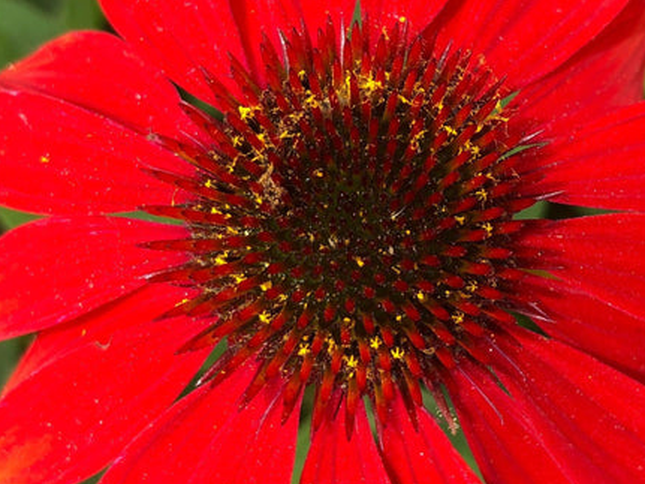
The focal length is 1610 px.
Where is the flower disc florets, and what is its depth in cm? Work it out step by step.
Position in the image: (355, 215)
Endpoints: (295, 397), (403, 32)
Size in pixels = sqrt((403 - 295)**2 + (397 - 32)**2) = 381 px
Actual size ~ 3.7 cm
Distance = focal length * actual size / size in pixels = 1610 * 3.7 / 381 = 15.6 cm
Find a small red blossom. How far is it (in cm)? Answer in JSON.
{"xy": [365, 259], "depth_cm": 15.4}
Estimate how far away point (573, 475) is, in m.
0.14
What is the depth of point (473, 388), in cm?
15.4
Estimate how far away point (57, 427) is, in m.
0.14
